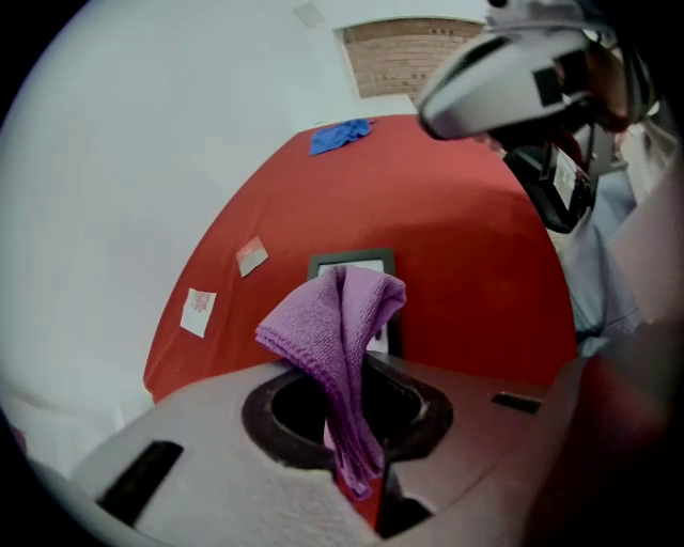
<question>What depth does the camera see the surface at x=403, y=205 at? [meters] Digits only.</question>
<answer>0.246</answer>
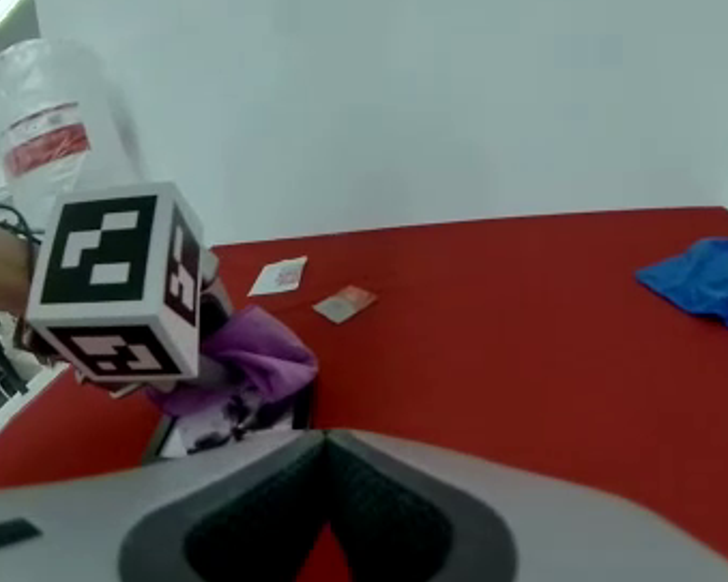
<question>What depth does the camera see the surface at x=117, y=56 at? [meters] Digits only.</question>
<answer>0.535</answer>
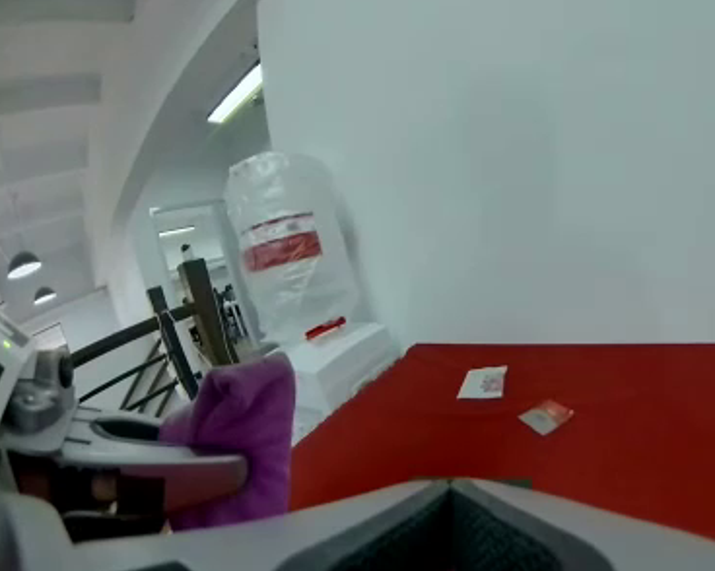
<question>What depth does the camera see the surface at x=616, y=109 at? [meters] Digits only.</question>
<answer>0.397</answer>
